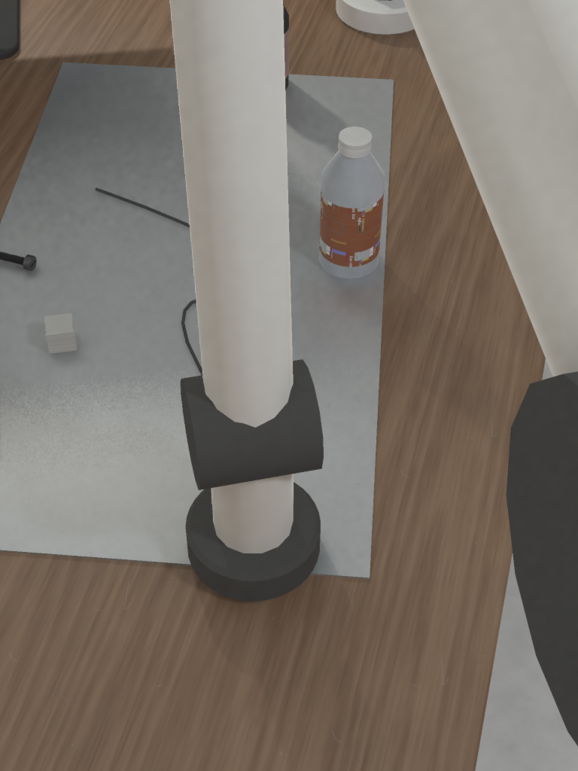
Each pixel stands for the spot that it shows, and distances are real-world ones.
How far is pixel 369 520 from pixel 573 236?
0.752m

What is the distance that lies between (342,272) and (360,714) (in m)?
0.463

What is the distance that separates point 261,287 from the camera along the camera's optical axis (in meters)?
0.743

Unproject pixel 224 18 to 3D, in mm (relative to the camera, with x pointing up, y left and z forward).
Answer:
(191, 34, 629)

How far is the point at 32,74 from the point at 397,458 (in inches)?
27.64

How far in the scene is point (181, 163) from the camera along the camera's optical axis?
4.269ft

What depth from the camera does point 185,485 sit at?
1.002m

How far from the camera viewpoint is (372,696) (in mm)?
874

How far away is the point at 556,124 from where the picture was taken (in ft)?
0.808

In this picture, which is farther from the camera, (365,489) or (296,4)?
(296,4)

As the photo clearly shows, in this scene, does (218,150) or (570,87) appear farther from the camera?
(218,150)

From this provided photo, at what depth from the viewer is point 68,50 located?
4.782 feet

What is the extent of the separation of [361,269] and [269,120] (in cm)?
50.2

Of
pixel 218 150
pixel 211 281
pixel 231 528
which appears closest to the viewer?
pixel 218 150

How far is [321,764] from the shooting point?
2.749 ft

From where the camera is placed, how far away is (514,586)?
186.9 centimetres

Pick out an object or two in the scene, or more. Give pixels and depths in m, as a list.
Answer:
- bottle [351, 207]: 1.113 m

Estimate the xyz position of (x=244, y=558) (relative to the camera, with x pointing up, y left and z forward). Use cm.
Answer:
(-13.0, 3.3, 91.0)
